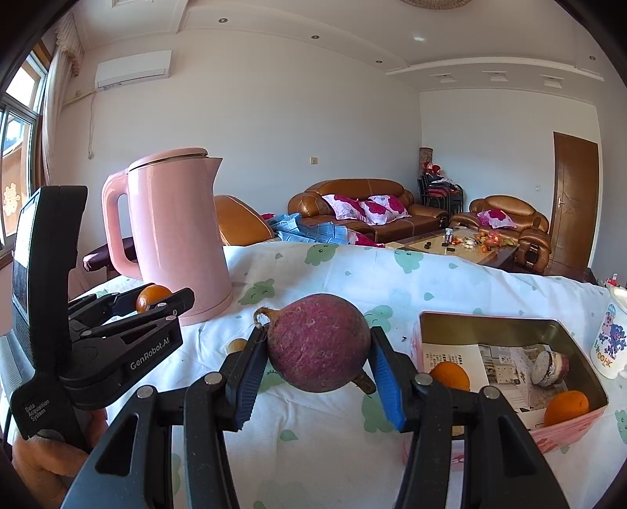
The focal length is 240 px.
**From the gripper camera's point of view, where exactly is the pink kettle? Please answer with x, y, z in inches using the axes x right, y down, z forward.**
[-6.8, -1.9, 10.3]

